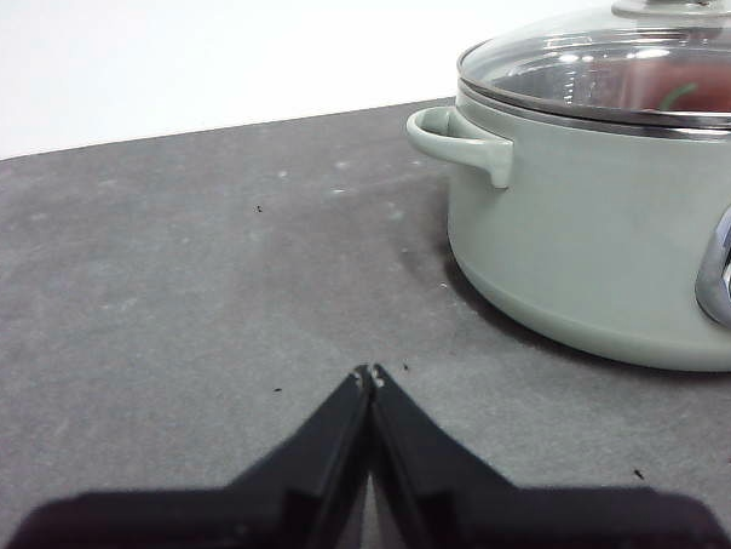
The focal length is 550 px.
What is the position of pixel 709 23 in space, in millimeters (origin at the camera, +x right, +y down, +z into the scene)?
(169, -123, 268)

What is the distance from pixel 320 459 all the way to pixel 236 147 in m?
0.631

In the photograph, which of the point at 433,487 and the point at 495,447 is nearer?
the point at 433,487

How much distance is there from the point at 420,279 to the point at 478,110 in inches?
5.46

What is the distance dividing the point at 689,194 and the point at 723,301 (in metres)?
0.051

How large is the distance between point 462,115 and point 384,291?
133 mm

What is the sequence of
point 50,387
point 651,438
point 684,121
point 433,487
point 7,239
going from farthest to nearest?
point 7,239 → point 50,387 → point 651,438 → point 684,121 → point 433,487

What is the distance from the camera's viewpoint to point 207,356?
13.23 inches

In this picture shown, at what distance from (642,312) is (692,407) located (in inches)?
2.30

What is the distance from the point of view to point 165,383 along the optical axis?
1.048ft

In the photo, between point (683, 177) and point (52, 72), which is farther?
point (52, 72)

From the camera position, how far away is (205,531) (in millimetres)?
53

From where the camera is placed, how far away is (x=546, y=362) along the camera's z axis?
1.009ft

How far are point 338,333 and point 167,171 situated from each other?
371 millimetres

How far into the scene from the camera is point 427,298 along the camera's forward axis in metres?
0.371

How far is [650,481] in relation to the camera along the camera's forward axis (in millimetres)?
239

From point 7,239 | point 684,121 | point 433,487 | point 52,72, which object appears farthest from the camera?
point 52,72

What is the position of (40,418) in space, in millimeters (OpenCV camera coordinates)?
(-177, 79, 303)

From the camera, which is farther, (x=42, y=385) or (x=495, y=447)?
(x=42, y=385)

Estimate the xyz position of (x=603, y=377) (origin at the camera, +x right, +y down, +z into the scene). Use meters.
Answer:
(0.127, 0.055, 0.294)

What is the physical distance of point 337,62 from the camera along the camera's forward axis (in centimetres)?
75.2

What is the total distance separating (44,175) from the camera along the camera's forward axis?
24.99 inches

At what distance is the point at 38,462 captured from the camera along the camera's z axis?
0.278 meters
